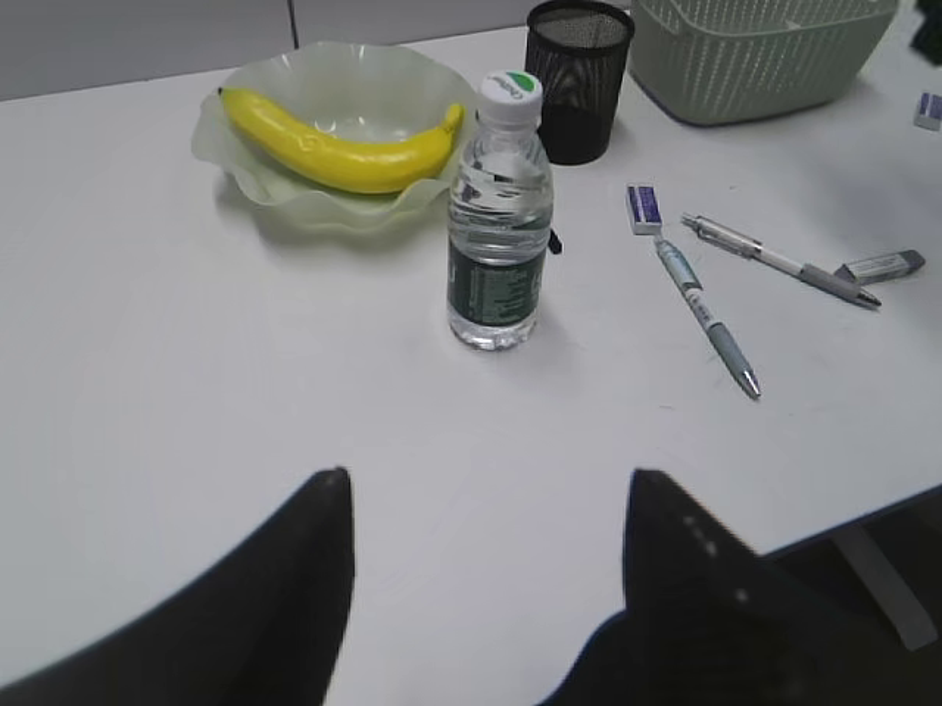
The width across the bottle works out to 5.6cm.
